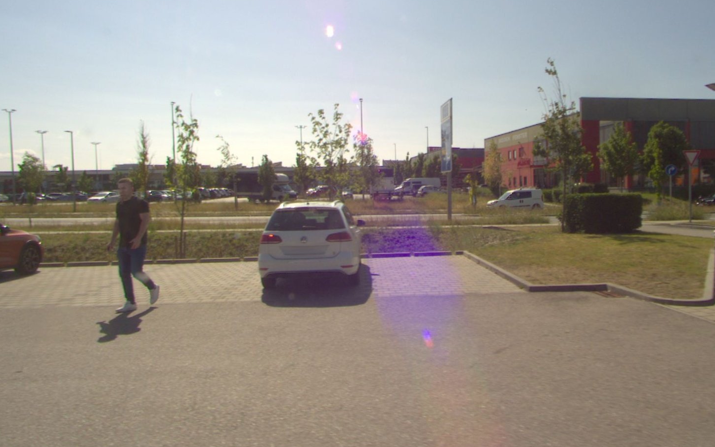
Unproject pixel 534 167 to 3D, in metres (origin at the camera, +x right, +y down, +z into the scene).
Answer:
(28.64, -8.72, 76.37)

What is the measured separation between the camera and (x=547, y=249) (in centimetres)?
1232

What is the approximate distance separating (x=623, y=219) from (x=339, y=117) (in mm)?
10801

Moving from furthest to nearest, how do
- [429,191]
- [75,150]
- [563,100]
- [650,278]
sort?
[429,191] > [75,150] > [563,100] > [650,278]

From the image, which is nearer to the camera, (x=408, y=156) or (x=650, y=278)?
(x=650, y=278)

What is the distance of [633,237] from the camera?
15714 mm

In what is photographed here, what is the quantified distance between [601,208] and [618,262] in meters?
8.03

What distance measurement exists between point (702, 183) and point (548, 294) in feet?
214

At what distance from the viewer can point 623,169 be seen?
157 ft

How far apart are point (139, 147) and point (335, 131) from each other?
13660 mm

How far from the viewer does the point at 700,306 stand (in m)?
6.29

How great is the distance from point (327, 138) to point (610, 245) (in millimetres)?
9588

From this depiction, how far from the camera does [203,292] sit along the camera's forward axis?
8.56 meters

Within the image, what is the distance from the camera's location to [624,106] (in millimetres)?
56649

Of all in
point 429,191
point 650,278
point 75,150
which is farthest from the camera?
point 429,191

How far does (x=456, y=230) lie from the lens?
20.4 meters

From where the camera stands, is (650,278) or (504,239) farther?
(504,239)

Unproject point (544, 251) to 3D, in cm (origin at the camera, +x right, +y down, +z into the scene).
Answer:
(475, 68, 1212)

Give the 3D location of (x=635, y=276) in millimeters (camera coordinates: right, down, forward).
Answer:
(4977, 908, 8431)

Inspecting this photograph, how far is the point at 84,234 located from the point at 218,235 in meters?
5.84

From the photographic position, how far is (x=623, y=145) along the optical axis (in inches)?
1868

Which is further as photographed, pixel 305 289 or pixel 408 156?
pixel 408 156

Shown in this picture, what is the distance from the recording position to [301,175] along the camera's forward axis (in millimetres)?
66653
